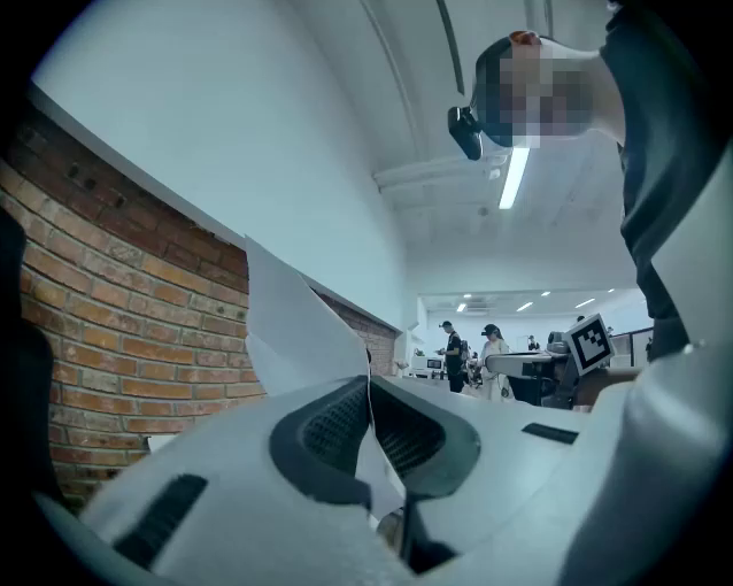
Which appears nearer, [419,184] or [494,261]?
[419,184]

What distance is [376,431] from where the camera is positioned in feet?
0.31

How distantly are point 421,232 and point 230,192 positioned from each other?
305.9 centimetres

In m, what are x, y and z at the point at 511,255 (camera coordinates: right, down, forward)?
(2.541, -0.649, 2.477)

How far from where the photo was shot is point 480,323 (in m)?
4.53

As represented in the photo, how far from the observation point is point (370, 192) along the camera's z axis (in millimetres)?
1565

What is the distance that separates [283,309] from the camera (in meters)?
0.11

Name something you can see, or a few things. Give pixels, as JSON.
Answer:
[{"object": "sheet", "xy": [301, 332]}]

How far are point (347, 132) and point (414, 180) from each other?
89.2 centimetres

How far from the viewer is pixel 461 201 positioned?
2.13 meters

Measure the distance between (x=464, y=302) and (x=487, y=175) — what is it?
4042 mm

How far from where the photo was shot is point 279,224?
61.6 centimetres

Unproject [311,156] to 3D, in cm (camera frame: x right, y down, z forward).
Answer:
(-29.3, -73.3, 76.5)

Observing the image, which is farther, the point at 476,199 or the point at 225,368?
the point at 476,199

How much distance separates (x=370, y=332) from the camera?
1825 millimetres

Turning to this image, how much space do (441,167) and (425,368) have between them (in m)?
3.19

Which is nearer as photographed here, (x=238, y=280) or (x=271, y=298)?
(x=271, y=298)

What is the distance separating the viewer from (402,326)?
9.205 feet
